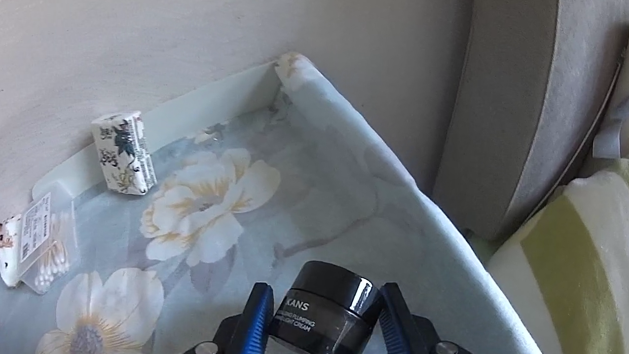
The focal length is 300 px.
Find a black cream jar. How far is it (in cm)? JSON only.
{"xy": [328, 324], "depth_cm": 9.1}
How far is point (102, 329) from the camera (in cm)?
13.2
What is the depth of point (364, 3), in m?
0.22
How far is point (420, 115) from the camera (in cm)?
34.0
